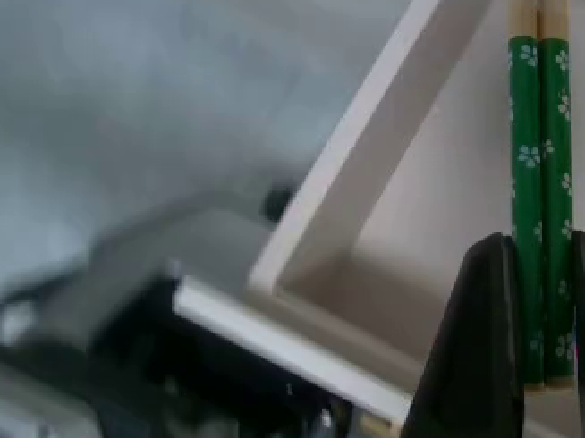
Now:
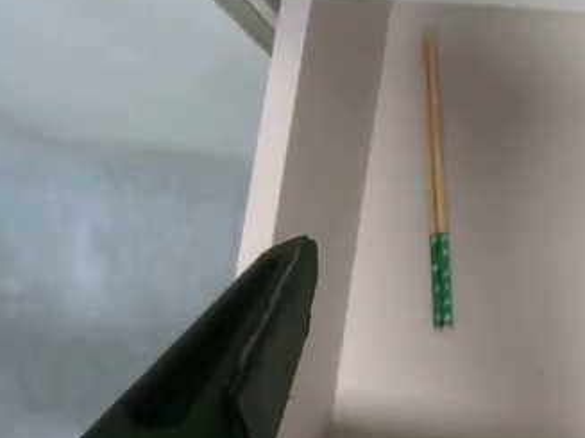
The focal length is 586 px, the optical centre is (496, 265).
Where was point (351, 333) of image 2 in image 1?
[387, 191]
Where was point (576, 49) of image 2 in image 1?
out of view
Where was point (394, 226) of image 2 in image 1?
[450, 124]
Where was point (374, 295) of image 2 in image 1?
[416, 170]
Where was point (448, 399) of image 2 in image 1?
[444, 267]
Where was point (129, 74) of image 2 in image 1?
out of view
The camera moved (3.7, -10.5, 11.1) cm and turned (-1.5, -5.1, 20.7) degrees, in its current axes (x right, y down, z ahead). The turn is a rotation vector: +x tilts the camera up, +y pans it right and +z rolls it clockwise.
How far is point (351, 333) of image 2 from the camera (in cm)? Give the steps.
In image 1: (387, 191)
Lens distortion: small
With the camera's turn undone = (387, 191) rotated by (1.5, 5.1, -20.7) degrees = (417, 210)
Shift in y = 210 - 333 = -123 px
Pixels from centre = 210 - 265 = -55 px
Depth = (focal length * move down - pixels from centre * move ahead) / shift = (586 * (-10.5) - (-55) * 11.1) / (-123) = (-6153 - (-610.5)) / (-123) = -5542.5 / (-123) = 45.1 cm
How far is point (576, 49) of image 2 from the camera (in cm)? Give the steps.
In image 1: out of view, so can't triangulate
Depth ≈ 44.7 cm
